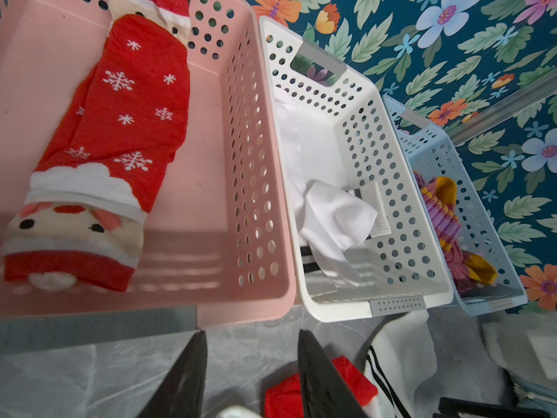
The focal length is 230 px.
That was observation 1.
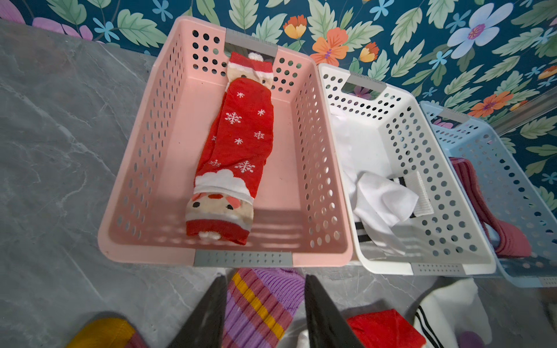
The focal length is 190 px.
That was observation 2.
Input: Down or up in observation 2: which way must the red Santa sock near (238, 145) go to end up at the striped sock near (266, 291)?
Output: down
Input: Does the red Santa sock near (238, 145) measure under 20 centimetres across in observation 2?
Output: Yep
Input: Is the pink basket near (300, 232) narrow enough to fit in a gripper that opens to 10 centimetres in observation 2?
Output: Nope
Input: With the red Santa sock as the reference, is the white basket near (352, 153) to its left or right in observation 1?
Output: right
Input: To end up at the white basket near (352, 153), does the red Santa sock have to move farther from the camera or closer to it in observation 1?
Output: farther
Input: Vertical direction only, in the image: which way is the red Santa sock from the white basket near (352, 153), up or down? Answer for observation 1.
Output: down
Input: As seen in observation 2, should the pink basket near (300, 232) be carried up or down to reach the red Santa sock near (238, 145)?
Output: up
